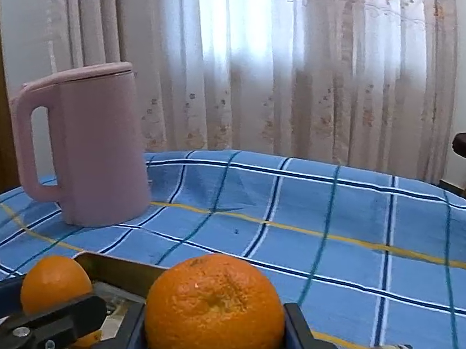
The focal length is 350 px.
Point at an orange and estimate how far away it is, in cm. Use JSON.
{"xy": [215, 318], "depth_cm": 9.4}
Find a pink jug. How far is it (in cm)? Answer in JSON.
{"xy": [90, 103], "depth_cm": 39.8}
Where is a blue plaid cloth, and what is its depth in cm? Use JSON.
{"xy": [380, 257], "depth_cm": 36.0}
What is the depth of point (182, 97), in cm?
109.9
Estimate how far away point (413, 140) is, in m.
1.81
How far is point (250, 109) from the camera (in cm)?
128.1
